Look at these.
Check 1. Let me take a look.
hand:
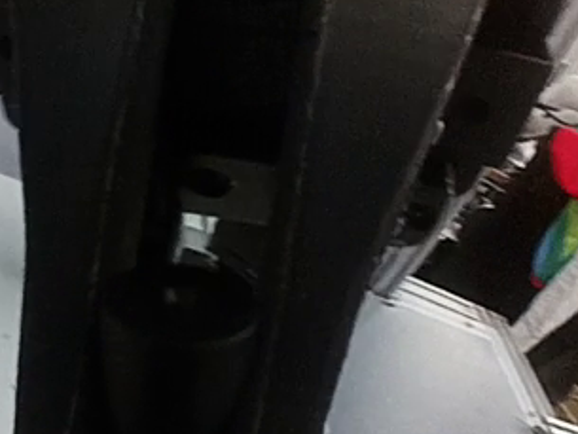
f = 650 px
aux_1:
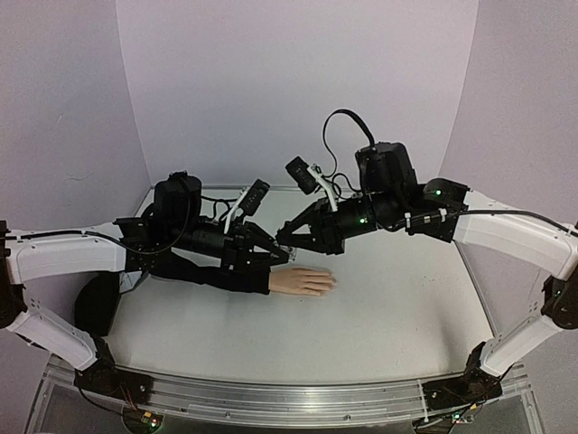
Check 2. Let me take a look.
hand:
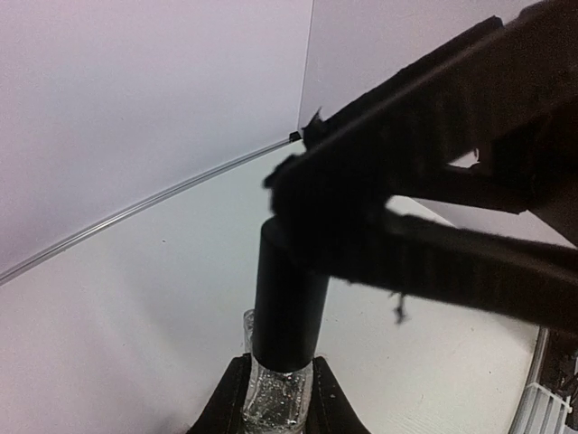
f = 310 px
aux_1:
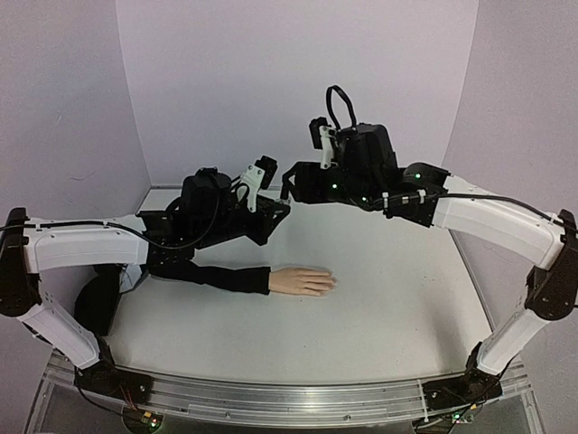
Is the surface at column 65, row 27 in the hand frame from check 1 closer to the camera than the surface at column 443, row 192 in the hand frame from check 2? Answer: Yes.
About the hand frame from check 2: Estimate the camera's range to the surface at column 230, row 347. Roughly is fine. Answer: About 37 cm.
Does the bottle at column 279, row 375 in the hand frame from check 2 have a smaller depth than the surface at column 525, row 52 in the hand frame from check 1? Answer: Yes.
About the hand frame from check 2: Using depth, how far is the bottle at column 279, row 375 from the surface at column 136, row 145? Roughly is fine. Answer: About 55 cm.
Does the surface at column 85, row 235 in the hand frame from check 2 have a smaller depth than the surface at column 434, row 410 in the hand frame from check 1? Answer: Yes.
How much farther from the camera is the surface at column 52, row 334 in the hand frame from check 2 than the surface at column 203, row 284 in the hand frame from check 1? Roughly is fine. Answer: 27 cm.
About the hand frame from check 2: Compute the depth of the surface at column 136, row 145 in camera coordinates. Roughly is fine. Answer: About 52 cm.
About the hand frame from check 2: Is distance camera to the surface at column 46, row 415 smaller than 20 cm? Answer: No.
